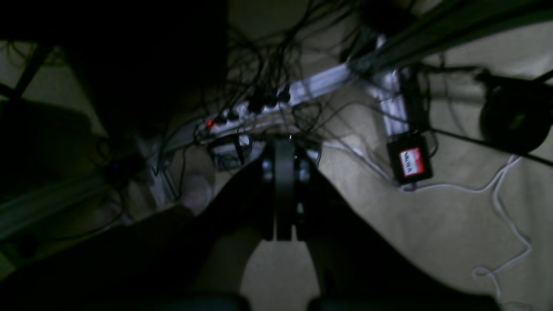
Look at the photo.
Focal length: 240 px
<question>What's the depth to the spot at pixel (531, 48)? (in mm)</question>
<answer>Somewhere near 293 millimeters.</answer>
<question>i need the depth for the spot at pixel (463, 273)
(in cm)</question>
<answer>The camera is 38.1 centimeters from the spot at pixel (463, 273).</answer>
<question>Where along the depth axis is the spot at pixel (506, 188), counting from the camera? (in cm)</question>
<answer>The spot at pixel (506, 188) sits about 33.9 centimeters away.</answer>
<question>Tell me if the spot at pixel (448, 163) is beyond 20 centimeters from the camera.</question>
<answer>yes</answer>
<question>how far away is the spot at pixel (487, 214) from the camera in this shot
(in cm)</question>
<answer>About 35.3 centimeters.</answer>
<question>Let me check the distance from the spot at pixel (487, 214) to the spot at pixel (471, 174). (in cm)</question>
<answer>Close to 7.1 centimeters.</answer>
